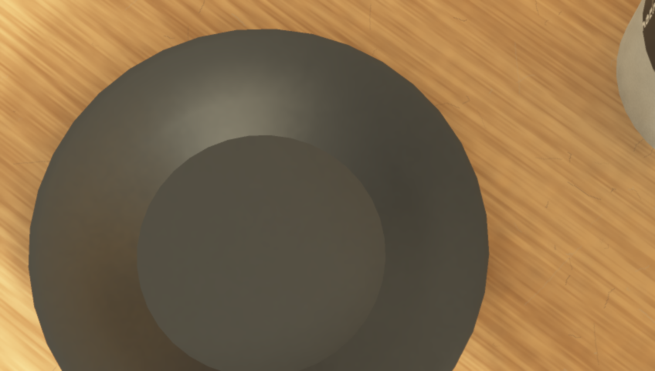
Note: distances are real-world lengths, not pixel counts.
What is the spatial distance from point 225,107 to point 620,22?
14.5 centimetres

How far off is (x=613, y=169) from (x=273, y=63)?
12.3cm

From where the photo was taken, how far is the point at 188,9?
465 mm

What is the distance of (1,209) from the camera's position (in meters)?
0.44

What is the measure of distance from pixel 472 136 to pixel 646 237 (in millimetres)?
69

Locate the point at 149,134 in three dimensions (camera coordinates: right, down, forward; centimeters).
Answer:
(-6.0, -1.7, 44.0)

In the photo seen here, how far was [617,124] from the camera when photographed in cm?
45.3

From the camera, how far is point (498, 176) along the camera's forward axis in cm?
44.7

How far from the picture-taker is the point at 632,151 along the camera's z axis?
450 mm

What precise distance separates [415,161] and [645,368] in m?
0.10

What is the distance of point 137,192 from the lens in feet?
1.44

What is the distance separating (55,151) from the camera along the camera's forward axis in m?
0.43

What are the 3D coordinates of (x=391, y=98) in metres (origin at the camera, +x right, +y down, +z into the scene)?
(0.022, -0.029, 0.437)

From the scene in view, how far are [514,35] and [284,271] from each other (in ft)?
0.39

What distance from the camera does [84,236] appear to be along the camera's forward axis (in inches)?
16.84

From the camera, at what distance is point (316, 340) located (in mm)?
426

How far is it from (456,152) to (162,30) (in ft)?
0.38

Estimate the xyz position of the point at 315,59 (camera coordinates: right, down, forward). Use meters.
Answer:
(-0.004, -0.043, 0.441)
